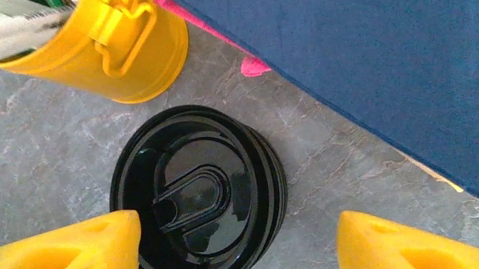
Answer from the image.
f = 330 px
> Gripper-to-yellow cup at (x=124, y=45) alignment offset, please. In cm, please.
6.4 centimeters left, 2.0 centimeters up
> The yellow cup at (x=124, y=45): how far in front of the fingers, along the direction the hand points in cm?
11.1 centimeters
